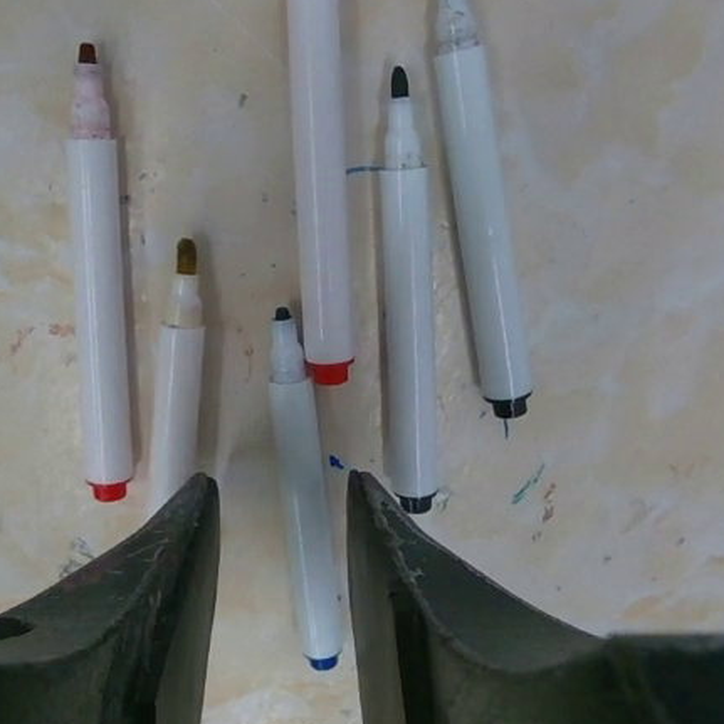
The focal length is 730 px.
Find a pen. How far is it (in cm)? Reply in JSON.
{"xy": [106, 429], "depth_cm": 14.5}
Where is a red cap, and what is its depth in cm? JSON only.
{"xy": [330, 373], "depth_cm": 14.5}
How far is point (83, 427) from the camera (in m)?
0.146
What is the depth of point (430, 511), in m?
0.165
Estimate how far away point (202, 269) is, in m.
0.143
